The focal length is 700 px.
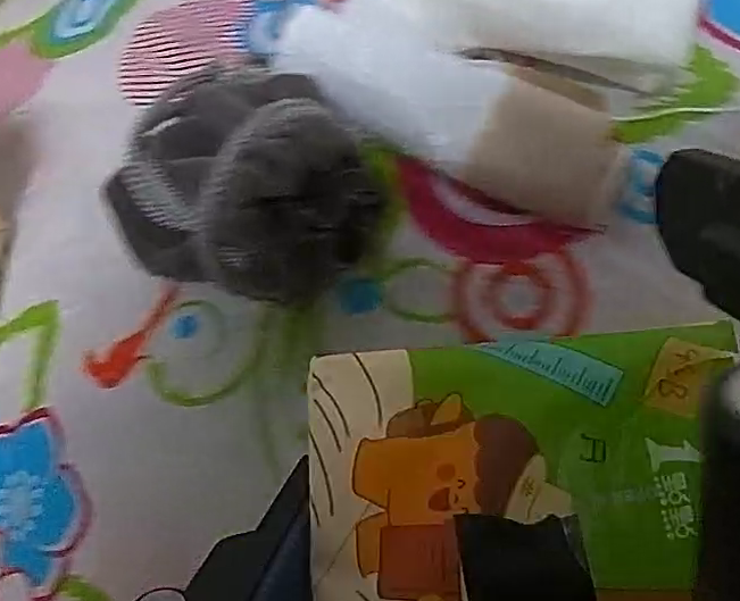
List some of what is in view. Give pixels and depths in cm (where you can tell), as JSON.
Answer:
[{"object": "tan band", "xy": [543, 147]}, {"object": "green tissue pack", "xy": [514, 495], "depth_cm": 9.7}, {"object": "grey mesh pouf", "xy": [264, 200]}]

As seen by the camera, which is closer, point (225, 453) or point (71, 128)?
point (225, 453)

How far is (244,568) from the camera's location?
0.090 meters

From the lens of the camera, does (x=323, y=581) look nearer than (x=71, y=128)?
Yes

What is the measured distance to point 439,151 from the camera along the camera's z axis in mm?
163

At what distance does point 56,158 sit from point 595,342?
0.572ft

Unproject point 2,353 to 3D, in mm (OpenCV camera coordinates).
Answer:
(-101, 14, 170)

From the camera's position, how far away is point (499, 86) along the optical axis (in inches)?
6.08

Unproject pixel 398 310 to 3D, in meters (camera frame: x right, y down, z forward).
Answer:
(0.006, 0.002, 0.156)

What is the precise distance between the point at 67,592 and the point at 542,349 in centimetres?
11.6

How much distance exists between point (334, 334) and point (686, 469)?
0.276ft

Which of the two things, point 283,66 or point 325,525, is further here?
point 283,66

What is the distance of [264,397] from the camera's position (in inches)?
5.96

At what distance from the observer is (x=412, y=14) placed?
17.3cm

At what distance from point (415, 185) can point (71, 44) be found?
156 millimetres

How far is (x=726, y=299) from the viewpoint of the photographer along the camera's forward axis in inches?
2.95

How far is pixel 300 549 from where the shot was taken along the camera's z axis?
0.097 meters

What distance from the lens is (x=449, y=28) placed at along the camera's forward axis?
0.168m
